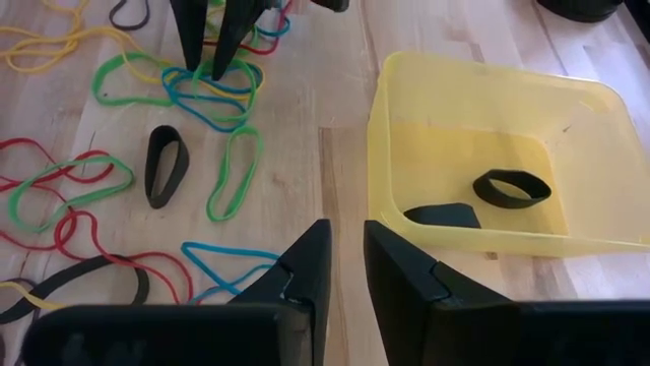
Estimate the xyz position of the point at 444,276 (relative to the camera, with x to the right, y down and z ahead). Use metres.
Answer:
(0.026, 0.020, 0.071)

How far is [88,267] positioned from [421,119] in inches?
10.33

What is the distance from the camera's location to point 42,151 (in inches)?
8.88

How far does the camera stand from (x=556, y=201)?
0.28 m

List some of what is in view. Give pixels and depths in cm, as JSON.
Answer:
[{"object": "yellow bin", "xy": [488, 133], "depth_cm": 29.2}]

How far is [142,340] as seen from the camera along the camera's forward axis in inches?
1.38

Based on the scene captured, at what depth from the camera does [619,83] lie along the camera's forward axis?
1.146ft

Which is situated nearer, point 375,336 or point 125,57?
point 375,336

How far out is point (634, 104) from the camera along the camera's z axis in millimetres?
340

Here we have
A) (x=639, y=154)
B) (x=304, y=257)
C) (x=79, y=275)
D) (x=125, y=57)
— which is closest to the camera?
(x=304, y=257)

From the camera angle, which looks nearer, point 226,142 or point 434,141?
point 226,142

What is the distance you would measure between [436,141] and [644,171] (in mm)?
136

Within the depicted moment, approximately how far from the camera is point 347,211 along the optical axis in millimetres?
243

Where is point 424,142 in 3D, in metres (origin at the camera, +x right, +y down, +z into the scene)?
(0.085, -0.033, 0.279)

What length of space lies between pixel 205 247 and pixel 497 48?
0.34 m

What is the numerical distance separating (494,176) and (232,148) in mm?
205

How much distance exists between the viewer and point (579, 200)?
262mm

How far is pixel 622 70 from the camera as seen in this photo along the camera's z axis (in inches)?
14.16
